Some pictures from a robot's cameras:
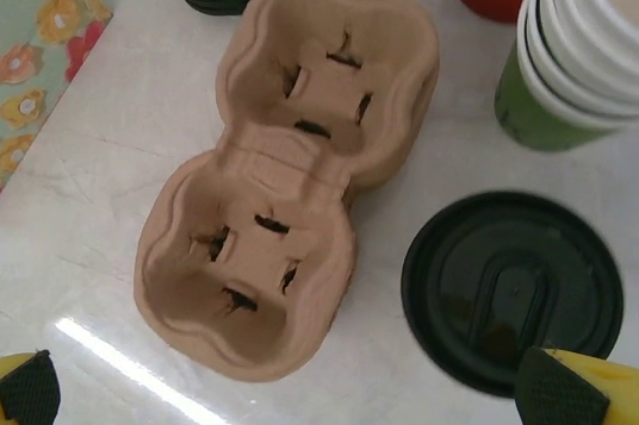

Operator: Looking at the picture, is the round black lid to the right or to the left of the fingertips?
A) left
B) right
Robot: B
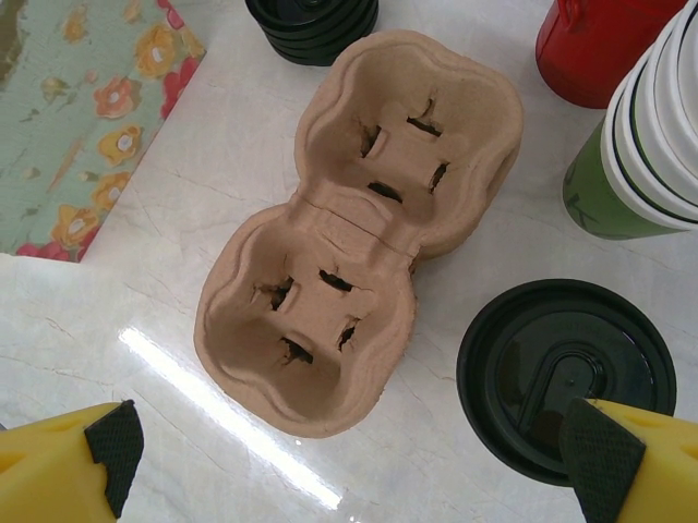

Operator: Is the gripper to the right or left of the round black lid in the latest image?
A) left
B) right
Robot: A
